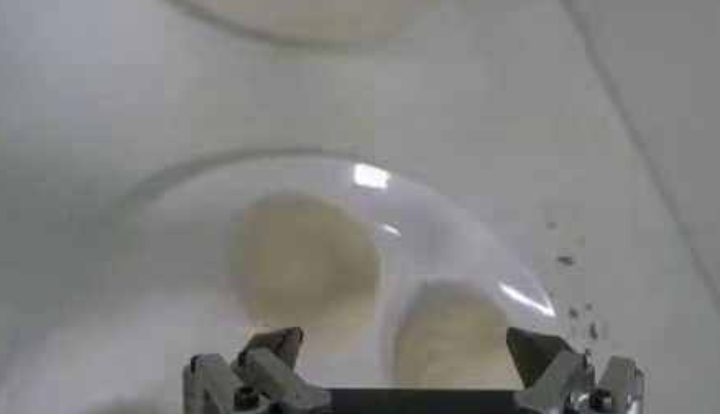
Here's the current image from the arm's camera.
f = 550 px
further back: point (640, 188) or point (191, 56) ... Point (640, 188).
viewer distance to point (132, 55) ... 13.9in.
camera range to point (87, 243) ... 11.3in.
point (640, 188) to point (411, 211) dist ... 10.2in.
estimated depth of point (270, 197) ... 12.4in.
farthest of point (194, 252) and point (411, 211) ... Point (411, 211).
